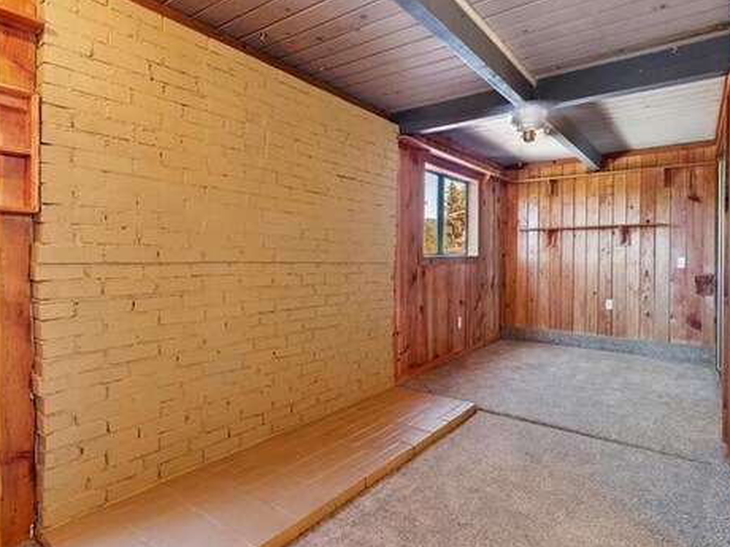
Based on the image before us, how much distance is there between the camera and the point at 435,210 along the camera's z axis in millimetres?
4488

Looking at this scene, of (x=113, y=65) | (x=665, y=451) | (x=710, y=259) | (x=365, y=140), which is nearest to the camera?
(x=113, y=65)

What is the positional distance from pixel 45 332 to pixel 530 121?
9.22ft

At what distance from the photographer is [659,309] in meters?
4.30

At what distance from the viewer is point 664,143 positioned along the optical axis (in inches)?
162

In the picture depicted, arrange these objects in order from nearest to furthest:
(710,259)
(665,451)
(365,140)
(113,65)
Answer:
(113,65) → (665,451) → (365,140) → (710,259)

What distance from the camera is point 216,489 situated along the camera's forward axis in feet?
6.83

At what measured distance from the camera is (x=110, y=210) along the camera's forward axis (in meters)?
1.93

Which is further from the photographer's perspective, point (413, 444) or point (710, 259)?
point (710, 259)

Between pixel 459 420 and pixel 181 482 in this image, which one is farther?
pixel 459 420

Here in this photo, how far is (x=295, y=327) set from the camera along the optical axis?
2.74 metres

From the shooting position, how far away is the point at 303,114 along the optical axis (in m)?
2.69

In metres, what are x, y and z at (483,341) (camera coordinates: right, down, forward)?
(1.52, 0.85, 5.11)

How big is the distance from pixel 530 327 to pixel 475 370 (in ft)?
5.44

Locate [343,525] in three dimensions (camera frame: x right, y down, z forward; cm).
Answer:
(-8, 108, 186)

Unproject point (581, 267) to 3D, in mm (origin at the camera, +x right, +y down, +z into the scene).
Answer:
(2698, -82, 4835)

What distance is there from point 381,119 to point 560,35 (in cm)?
156

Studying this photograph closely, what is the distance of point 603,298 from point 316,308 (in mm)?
3664

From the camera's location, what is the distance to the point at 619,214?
4.52 m

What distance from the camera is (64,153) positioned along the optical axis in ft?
5.91

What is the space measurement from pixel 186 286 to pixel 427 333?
2.52m

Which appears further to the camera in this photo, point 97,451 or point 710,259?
point 710,259

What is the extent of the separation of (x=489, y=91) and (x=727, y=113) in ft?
5.01
